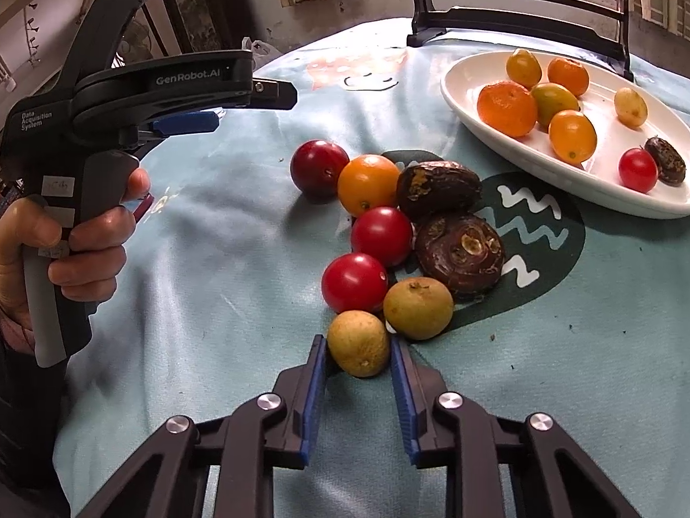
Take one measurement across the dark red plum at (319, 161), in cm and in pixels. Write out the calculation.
Real span ≈ 3.9 cm
Edge pixels: (306, 197), (327, 141)
Span in the image = sqrt((327 - 306)^2 + (197 - 141)^2) = 60 px
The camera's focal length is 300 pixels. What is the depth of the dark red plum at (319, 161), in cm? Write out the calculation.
Depth = focal length * real span / span in the image = 300 * 3.9 / 60 = 19.5 cm
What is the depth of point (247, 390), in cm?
13.0
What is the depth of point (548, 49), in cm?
32.8
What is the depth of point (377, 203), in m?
0.156
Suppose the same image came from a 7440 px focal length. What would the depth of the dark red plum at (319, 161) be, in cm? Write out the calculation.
Depth = focal length * real span / span in the image = 7440 * 3.9 / 60 = 483.6 cm
